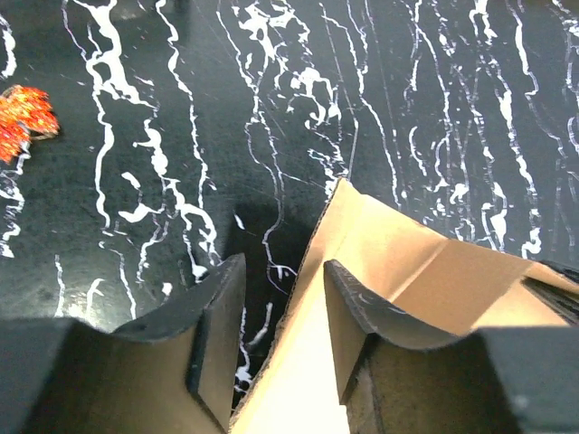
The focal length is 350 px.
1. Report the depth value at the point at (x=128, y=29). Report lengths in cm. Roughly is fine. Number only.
22
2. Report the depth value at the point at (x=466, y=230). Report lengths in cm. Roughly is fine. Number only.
29
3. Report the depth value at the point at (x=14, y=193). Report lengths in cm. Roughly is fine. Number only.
19
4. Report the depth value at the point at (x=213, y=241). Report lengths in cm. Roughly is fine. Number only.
22
